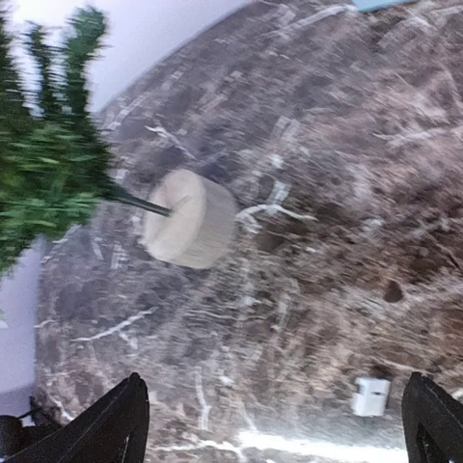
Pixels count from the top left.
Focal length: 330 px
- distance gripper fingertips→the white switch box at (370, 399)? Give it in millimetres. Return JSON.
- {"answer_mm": 155}
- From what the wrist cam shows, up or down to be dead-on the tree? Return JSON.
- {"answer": "up"}
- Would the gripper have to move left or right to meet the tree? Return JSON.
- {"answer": "left"}
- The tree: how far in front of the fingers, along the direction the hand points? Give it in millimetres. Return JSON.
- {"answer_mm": 95}
